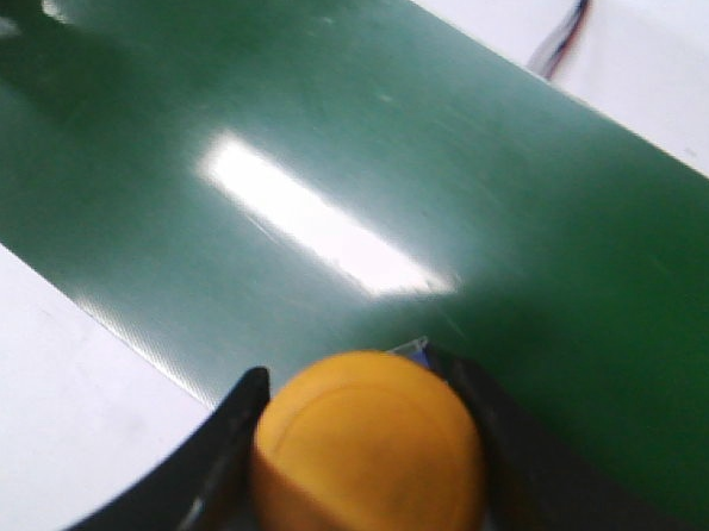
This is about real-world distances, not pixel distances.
Distance (the spot at (92, 482), the spot at (120, 468))	0.015 metres.
the spot at (92, 482) depth estimate	0.263 metres.
the spot at (472, 169) depth from viewpoint	0.179 metres.
the spot at (120, 468) depth (from camera)	0.261 metres.
depth to the spot at (634, 380)	0.168 metres.
